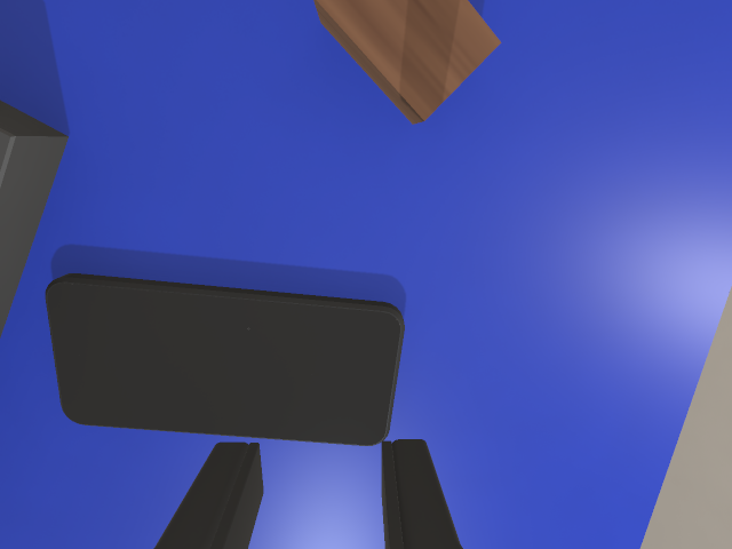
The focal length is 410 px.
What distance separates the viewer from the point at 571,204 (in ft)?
0.528

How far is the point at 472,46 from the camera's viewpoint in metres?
0.118

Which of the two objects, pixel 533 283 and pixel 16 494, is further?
pixel 16 494

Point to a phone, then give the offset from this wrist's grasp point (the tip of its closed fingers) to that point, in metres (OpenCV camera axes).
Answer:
[224,359], offset (-0.048, -0.012, 0.068)

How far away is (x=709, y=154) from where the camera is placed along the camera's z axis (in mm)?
156

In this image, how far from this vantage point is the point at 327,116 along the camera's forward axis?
0.489 feet

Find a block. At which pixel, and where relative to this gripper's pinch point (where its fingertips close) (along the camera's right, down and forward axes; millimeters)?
[411,46], offset (24, -113, 16)

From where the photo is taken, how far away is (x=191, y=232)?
16.2 cm

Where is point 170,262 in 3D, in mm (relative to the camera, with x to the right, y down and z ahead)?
(-79, -5, 165)

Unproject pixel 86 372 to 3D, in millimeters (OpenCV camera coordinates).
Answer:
(-116, 41, 171)

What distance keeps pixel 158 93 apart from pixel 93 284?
77mm

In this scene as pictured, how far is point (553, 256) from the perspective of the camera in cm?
16.8

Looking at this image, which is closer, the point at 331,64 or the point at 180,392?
the point at 331,64

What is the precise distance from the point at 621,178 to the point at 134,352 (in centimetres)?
20.6

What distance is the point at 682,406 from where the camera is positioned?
19.2 centimetres

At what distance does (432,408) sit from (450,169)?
4.22 inches

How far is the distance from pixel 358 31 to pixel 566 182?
9.6 centimetres

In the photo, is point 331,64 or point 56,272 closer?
point 331,64

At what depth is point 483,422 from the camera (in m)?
0.192
